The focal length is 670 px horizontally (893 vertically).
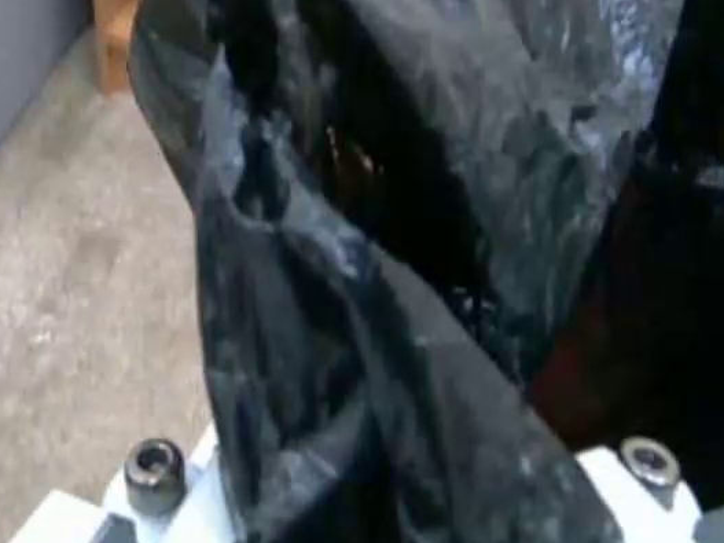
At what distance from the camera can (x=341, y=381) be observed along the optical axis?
83 mm

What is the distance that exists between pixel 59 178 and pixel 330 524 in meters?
0.74

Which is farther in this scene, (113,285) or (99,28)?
(99,28)

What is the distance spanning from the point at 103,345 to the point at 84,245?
0.11 meters

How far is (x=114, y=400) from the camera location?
0.58 meters

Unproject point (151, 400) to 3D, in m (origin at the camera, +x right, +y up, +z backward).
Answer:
(-0.190, -0.087, -0.589)

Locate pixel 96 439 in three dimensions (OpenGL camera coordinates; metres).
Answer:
(-0.228, -0.108, -0.554)

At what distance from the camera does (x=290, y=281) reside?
0.08 m

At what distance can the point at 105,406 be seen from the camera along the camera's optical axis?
0.57 metres

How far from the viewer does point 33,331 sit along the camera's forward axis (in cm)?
60.1

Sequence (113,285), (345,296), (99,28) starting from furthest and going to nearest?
(99,28) → (113,285) → (345,296)

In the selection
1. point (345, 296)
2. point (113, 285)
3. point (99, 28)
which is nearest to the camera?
point (345, 296)

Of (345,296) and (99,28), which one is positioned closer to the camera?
(345,296)

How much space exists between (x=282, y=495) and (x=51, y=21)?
2.863 feet

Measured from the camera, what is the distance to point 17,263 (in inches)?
25.46

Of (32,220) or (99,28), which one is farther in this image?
(99,28)

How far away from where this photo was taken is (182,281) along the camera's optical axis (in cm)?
67.6

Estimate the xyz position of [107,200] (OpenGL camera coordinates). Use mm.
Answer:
(-287, 61, -729)

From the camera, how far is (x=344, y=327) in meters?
0.08

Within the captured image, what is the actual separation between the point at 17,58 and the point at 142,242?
0.786 feet

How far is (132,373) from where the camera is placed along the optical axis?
60.0 cm

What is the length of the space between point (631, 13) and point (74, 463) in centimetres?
53.3
